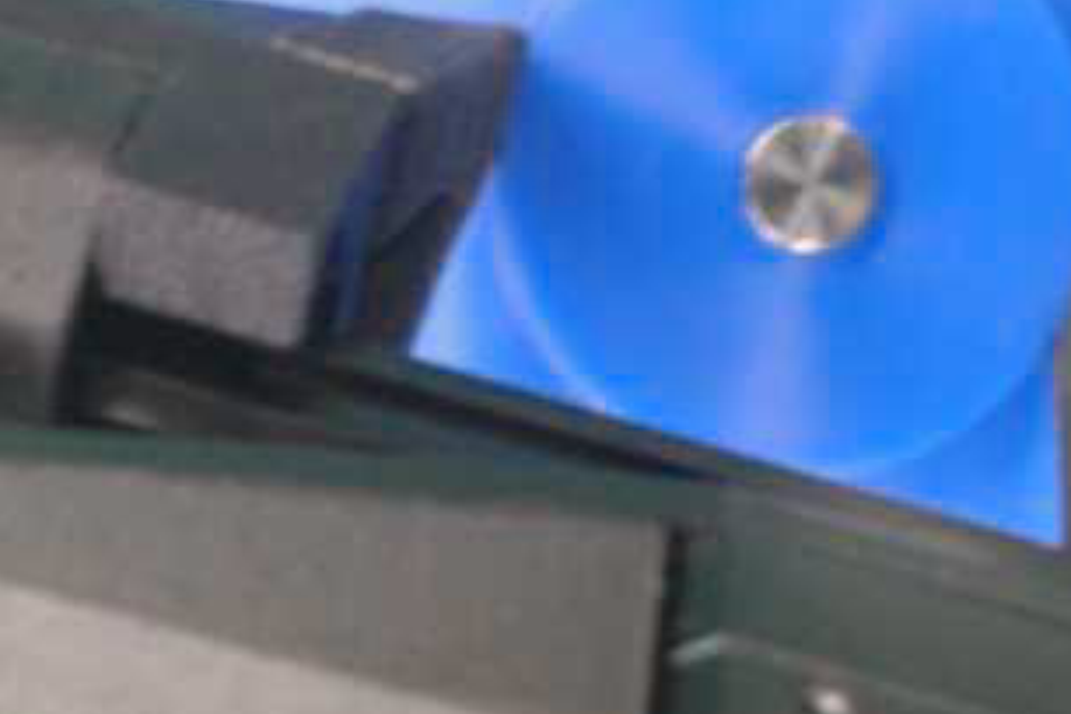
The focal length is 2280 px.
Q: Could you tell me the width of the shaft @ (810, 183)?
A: 1.1 cm
